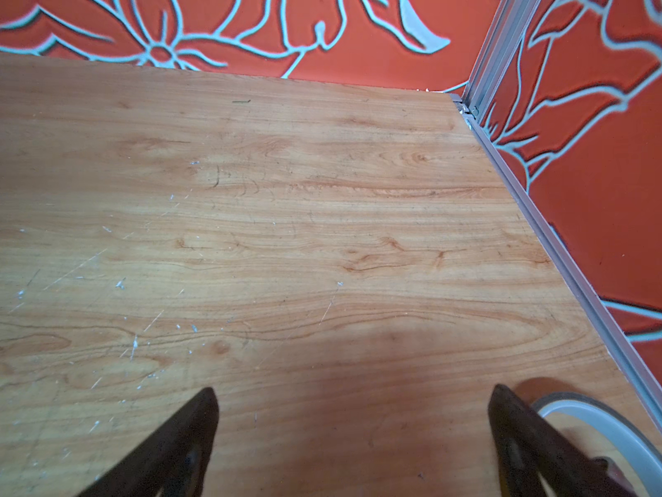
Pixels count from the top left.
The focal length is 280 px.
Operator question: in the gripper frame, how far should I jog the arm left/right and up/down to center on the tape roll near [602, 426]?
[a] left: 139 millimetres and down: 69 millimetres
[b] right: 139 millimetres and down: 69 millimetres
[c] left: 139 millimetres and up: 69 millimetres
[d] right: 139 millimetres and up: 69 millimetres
b
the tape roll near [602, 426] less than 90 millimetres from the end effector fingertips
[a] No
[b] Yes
a
